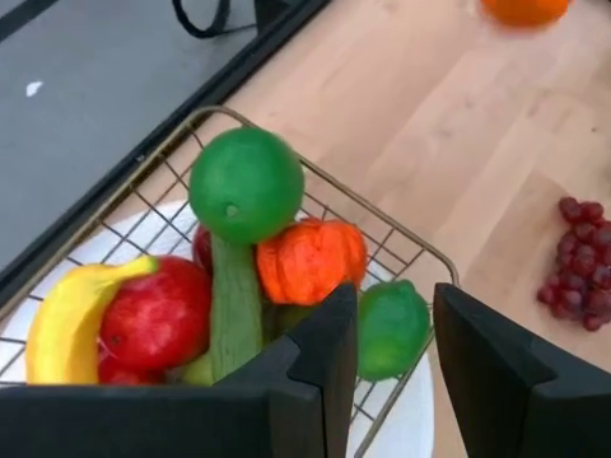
If the photo were rotated 90 degrees counterclockwise, would the red apple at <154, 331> appear above or below the green round fruit at <247, 183>? Answer: below
Suppose the banana is rotated so it points at the red apple. Does it then point left or right in the camera's view? Answer: right
Scrolling through this picture from its lower end, which of the red apple or the green round fruit at <247, 183> do you come across first? Answer: the red apple
If the picture were mirrored vertically, on which side of the banana would the green round fruit at <247, 183> show up, left or right? Answer: right
